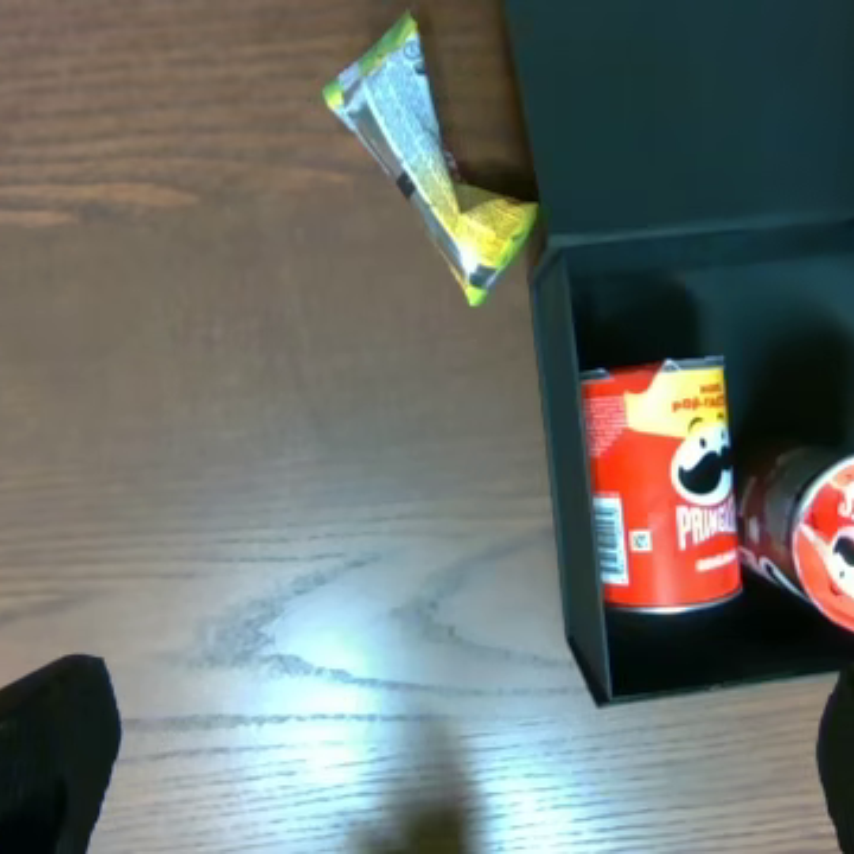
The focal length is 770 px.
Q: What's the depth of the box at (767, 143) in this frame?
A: Looking through the camera, the box at (767, 143) is about 29.5 centimeters away.
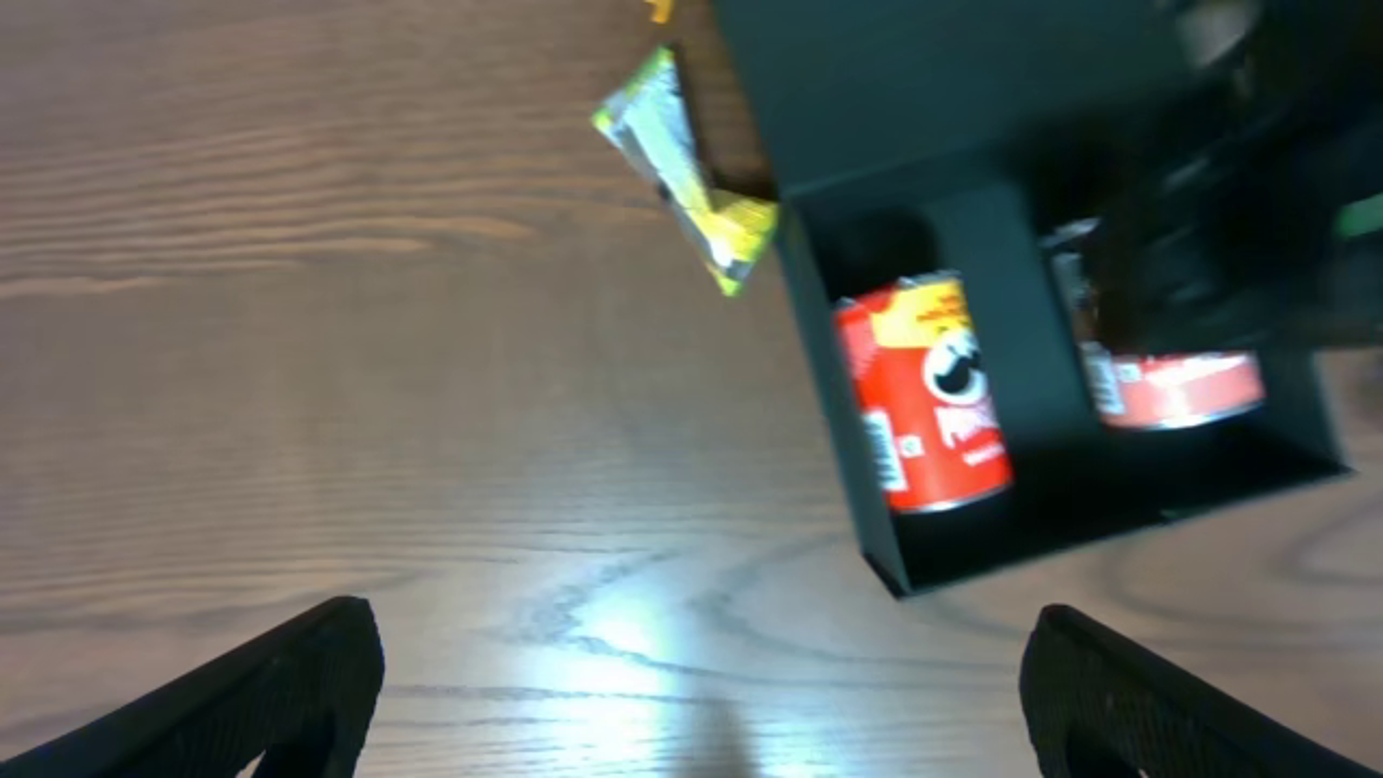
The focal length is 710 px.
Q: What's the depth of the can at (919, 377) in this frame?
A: Looking through the camera, the can at (919, 377) is about 30.9 centimeters away.
